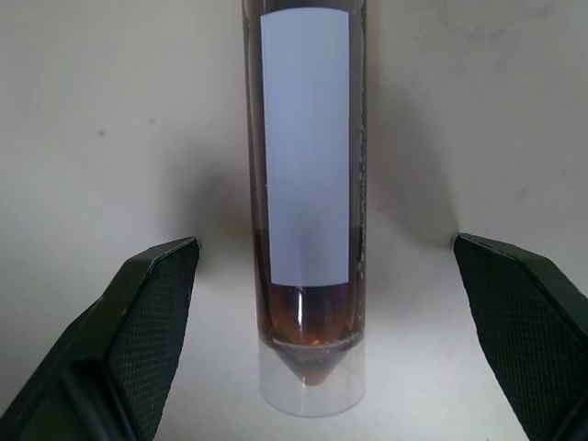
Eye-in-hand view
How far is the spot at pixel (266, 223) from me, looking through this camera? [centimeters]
roughly 8.6 cm
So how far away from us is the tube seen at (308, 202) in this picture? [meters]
roughly 0.081 m
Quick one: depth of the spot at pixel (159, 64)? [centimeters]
roughly 9.9 cm
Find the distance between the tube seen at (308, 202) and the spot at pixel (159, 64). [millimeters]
roughly 59 mm
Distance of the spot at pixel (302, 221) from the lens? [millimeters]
roughly 82 mm
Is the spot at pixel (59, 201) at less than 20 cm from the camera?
yep
